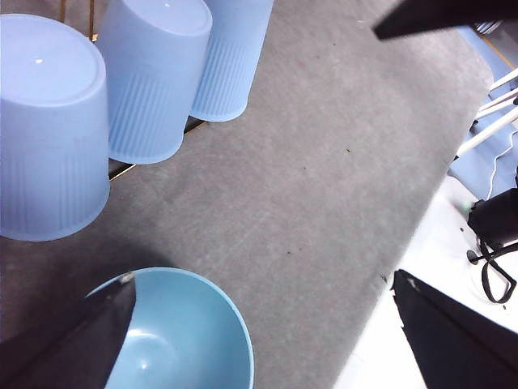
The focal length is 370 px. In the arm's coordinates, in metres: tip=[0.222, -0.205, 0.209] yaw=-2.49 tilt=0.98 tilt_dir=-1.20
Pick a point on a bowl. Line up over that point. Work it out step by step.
Bowl: at (188, 339)
Where the gripper would land: (172, 360)
Gap right in the image ≈ 0.008 m
Gap up in the image ≈ 0.013 m
Image right, in the arm's axes = (cos(yaw), sin(yaw)) = (cos(-2.49), sin(-2.49)) = (-0.795, -0.606)
Image up, in the arm's axes = (-sin(yaw), cos(yaw)) = (0.606, -0.795)
Move = gap right × image right + gap up × image up = 0.008 × (-0.795, -0.606) + 0.013 × (0.606, -0.795) = (0.002, -0.015) m
Target = tip + move = (0.222, -0.205) + (0.002, -0.015) = (0.224, -0.220) m
Distance to move = √(0.002² + (-0.015)²) = 0.015 m
Lined up before the move (within 0.02 m)? 0.015 < 0.02, so yes
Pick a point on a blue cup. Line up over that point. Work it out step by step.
Blue cup: at (54, 184)
Where the gripper would land: (172, 360)
Gap right in the image ≈ -0.086 m
Gap up in the image ≈ 0.065 m
Image right, in the arm's axes = (cos(yaw), sin(yaw)) = (cos(-2.49), sin(-2.49)) = (-0.795, -0.606)
Image up, in the arm's axes = (-sin(yaw), cos(yaw)) = (0.606, -0.795)
Move = gap right × image right + gap up × image up = -0.086 × (-0.795, -0.606) + 0.065 × (0.606, -0.795) = (0.108, 0.000) m
Target = tip + move = (0.222, -0.205) + (0.108, 0.000) = (0.330, -0.205) m
Distance to move = √(0.108² + 0.000²) = 0.108 m
Lined up before the move (within 0.02 m)? 0.108 ≥ 0.02, so no
